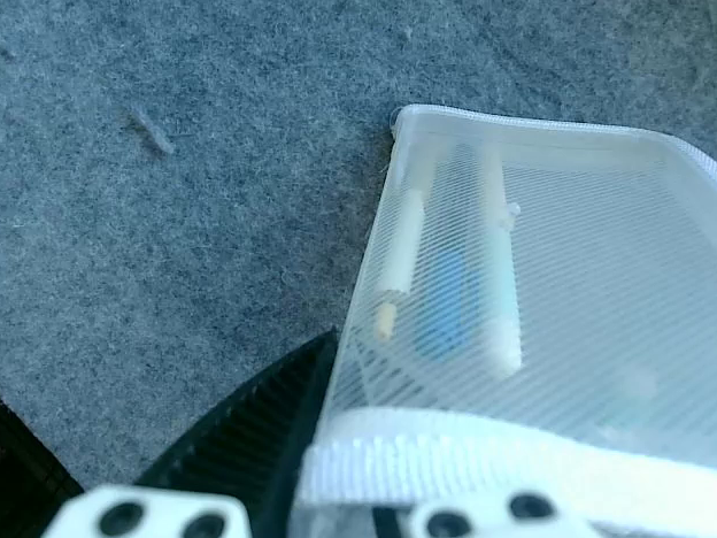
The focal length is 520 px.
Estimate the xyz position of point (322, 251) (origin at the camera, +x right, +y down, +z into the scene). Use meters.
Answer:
(-0.020, -0.010, 0.283)

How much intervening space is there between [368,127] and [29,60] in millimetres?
178

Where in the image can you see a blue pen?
(446, 299)

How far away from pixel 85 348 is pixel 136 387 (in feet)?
0.113

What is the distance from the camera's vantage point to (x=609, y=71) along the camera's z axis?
0.277 m

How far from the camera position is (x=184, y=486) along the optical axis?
83 millimetres

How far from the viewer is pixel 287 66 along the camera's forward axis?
10.85 inches

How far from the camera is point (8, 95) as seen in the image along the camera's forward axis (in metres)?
0.265

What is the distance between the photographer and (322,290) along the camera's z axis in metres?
0.284

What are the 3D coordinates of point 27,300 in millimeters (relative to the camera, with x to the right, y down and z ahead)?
(-177, 17, 276)

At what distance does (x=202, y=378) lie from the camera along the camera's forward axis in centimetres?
28.4

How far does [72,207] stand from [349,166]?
5.82 inches

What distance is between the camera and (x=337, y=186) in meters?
0.281

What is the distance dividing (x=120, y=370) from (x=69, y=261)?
6.4 centimetres

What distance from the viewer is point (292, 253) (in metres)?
0.282
